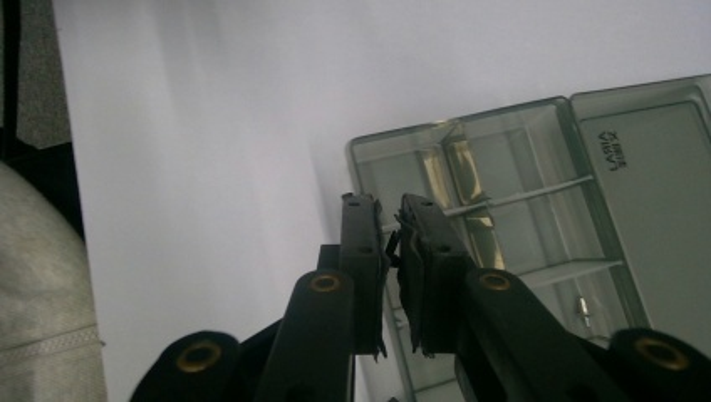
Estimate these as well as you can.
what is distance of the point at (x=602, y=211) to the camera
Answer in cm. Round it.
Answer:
20 centimeters
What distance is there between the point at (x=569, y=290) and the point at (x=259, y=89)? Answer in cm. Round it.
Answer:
24 centimeters
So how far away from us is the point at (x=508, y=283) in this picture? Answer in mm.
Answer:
71 millimeters
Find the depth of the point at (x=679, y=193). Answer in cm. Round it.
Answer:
24 centimeters
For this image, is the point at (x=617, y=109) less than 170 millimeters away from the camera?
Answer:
Nope
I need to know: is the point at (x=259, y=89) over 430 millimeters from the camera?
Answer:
Nope
